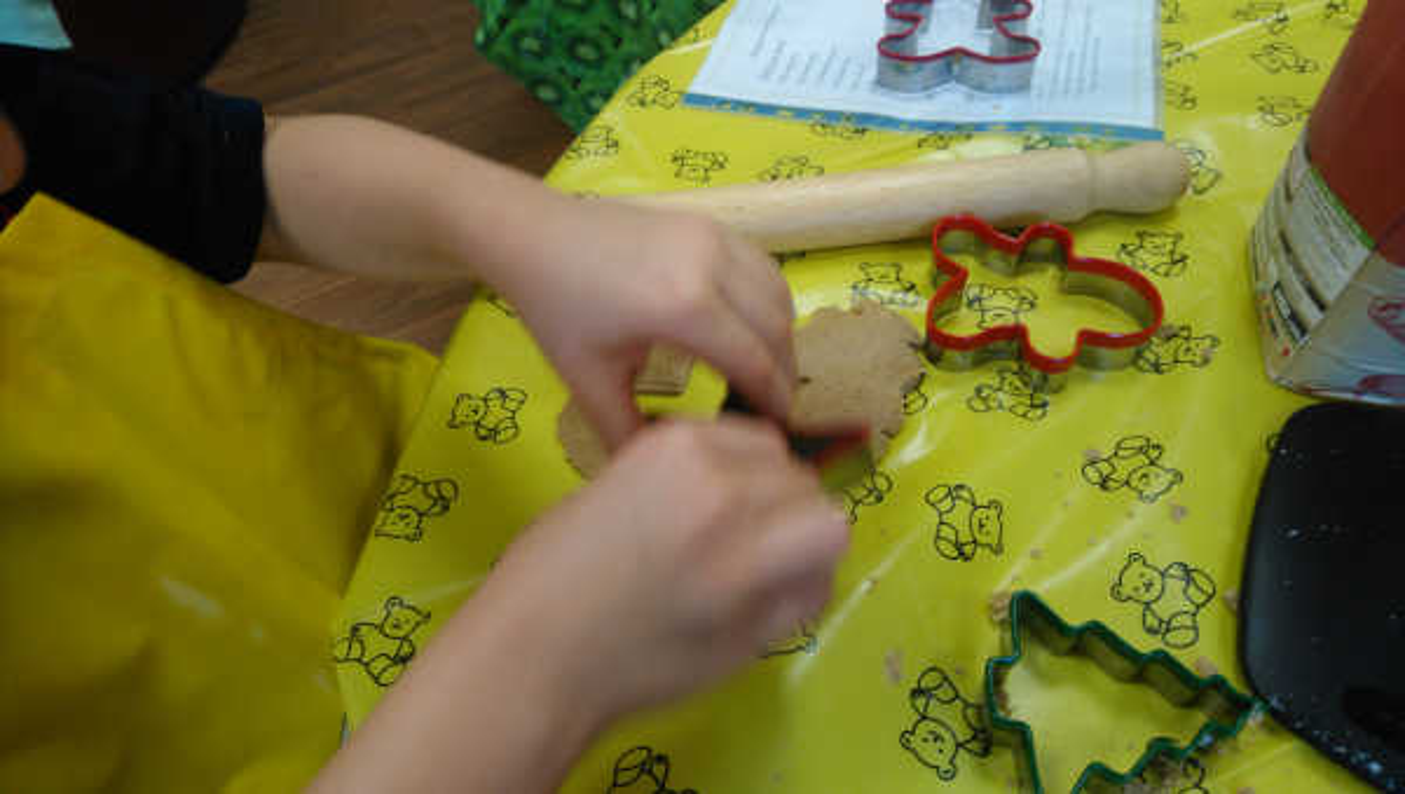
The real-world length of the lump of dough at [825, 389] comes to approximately 120 mm.
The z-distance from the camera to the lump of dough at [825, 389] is 306 mm.
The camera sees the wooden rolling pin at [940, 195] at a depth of 334 mm.
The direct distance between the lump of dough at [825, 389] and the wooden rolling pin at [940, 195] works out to 86 mm.
